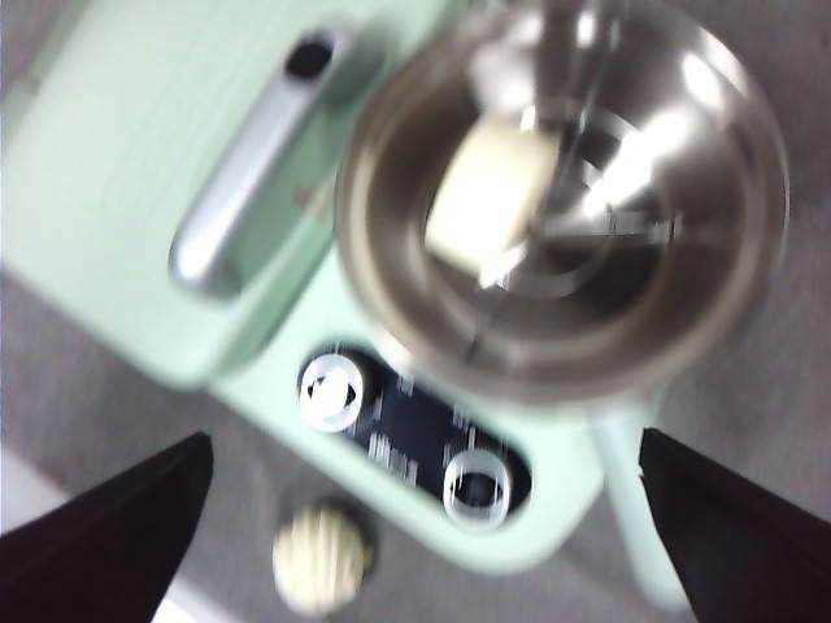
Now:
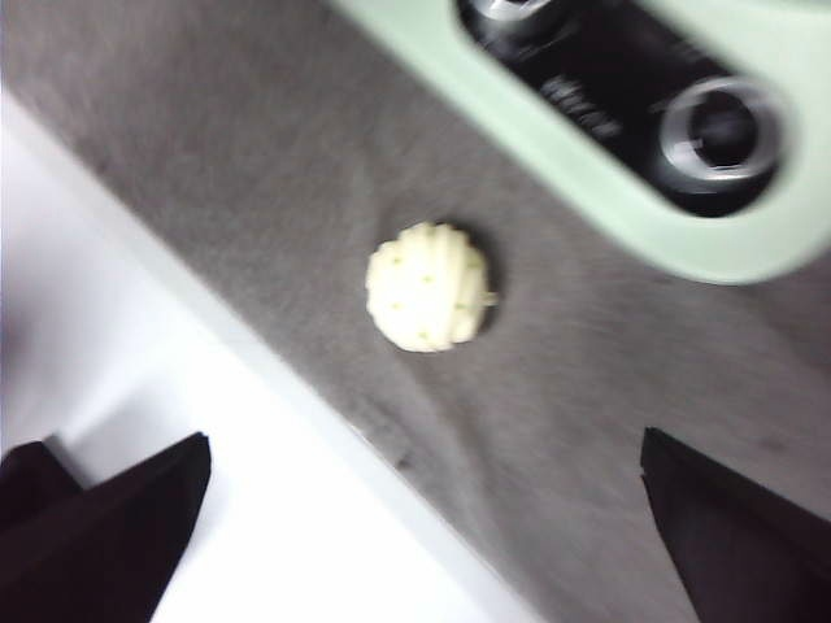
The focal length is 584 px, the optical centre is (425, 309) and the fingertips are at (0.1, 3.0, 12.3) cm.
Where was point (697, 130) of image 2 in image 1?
[460, 488]
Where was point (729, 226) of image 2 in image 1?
[487, 542]
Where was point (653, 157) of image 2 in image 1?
[443, 493]
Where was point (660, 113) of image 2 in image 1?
[443, 469]
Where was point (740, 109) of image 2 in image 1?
[484, 475]
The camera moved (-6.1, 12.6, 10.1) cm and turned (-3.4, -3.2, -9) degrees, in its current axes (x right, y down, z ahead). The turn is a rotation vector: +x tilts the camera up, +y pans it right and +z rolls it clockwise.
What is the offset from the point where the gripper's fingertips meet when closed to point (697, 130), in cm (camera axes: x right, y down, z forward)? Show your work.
Match in image 1: (460, 488)
Lens distortion: small
Without the rotation = (460, 488) rotated by (3.4, 3.2, 9) degrees = (466, 457)
Disparity in y = 457 − 130 = 327 px
Pixels from centre = 457 − 309 = 148 px
Depth = (focal length × move down − pixels from centre × move ahead) ÷ disparity = (584 × 12.6 − 148 × 10.1) ÷ 327 = (7358.4 − 1494.8) ÷ 327 = 5863.6 ÷ 327 = 17.9 cm
Right of the camera = (x − centre x) × depth ÷ focal length = (697 − 425) × 17.9 ÷ 584 = 8.3 cm
Down from the camera = (y − centre y) × depth ÷ focal length = (130 − 309) × 17.9 ÷ 584 = -5.5 cm
From the fingertips = (right, down, depth) − fingertips = (8.3, -5.5, 17.9) − (0.1, 3.0, 12.3) = (8.2, -8.5, 5.6) cm
If I closed now, would that point be between the fingertips? no
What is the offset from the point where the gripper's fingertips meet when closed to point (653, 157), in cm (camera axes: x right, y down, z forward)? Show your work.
Match in image 1: (443, 493)
Lens distortion: small
Without the rotation = (443, 493) rotated by (3.4, 3.2, 9) degrees = (449, 459)
Disparity in y = 459 − 157 = 302 px
Pixels from centre = 459 − 309 = 150 px
Depth = (focal length × move down − pixels from centre × move ahead) ÷ disparity = (584 × 12.6 − 150 × 10.1) ÷ 302 = (7358.4 − 1515) ÷ 302 = 5843.4 ÷ 302 = 19.3 cm
Right of the camera = (x − centre x) × depth ÷ focal length = (653 − 425) × 19.3 ÷ 584 = 7.5 cm
Down from the camera = (y − centre y) × depth ÷ focal length = (157 − 309) × 19.3 ÷ 584 = -5.0 cm
From the fingertips = (right, down, depth) − fingertips = (7.5, -5.0, 19.3) − (0.1, 3.0, 12.3) = (7.4, -8.0, 7.0) cm
If I closed now, would that point be between the fingertips? no
